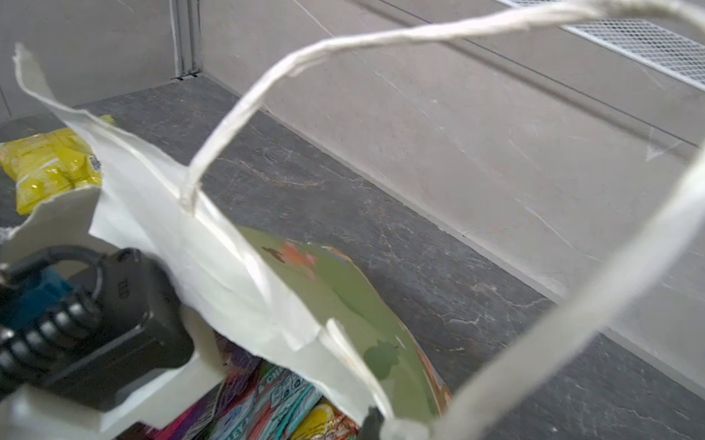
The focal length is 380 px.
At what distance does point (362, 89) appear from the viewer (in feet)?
1.878

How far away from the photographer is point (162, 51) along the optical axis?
2.412 ft

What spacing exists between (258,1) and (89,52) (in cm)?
27.8

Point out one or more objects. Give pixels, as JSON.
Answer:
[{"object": "cord handle", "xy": [695, 181]}]

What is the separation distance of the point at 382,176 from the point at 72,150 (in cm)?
38.2

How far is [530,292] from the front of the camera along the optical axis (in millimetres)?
480

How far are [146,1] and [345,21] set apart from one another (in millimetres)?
366

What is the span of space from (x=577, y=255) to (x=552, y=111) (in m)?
0.179

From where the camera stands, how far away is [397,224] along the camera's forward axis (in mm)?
530

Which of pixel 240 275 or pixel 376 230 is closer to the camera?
pixel 240 275

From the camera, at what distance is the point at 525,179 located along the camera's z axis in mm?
473

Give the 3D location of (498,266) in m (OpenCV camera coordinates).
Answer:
(0.198, 0.059, 0.504)

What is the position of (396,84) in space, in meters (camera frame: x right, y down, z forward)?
(0.063, -0.178, 0.534)

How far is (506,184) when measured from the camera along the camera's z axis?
1.610 ft

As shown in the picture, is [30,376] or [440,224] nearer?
[30,376]

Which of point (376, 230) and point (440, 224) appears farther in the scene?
point (440, 224)

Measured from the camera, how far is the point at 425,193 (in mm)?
575

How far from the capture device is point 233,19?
0.674m
